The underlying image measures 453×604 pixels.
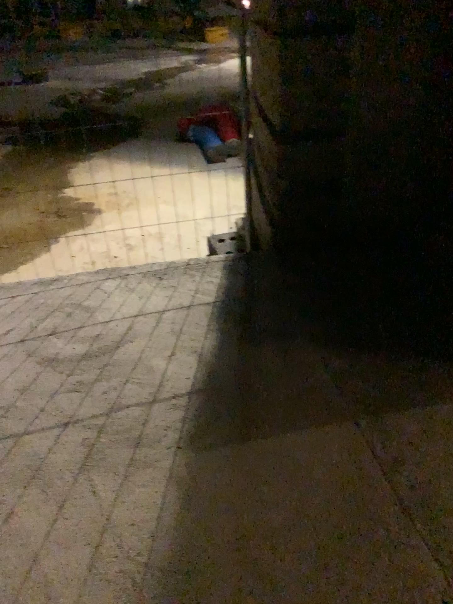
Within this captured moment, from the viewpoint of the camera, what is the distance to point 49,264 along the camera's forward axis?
365 cm

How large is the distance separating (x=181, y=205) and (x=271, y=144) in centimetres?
164

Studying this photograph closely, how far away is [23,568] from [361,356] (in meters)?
1.38

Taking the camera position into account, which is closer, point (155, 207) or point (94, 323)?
point (94, 323)

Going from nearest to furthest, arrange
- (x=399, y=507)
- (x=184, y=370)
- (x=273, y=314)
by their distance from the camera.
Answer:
(x=399, y=507)
(x=184, y=370)
(x=273, y=314)

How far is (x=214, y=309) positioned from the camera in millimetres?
2438

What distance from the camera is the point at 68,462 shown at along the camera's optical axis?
1.70 m

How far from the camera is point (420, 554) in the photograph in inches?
52.0

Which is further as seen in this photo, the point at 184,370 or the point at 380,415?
the point at 184,370

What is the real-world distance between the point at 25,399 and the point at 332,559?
1.30 metres

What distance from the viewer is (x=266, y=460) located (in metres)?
1.63

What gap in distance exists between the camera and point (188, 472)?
1.62m

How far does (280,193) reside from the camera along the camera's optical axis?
2.96 meters

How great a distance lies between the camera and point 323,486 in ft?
5.00

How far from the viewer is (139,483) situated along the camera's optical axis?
1603mm

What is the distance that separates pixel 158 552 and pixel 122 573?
0.35 ft

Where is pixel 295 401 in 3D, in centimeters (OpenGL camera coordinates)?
(26, -39, -185)

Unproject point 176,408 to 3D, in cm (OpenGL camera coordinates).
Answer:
(-18, -42, -188)

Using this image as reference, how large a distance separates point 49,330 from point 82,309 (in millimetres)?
204

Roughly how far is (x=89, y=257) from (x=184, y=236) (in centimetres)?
73

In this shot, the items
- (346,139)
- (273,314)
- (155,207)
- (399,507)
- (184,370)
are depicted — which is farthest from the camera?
(155,207)

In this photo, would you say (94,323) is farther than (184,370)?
Yes

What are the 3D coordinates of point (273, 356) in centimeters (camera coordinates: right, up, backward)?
(20, -25, -208)
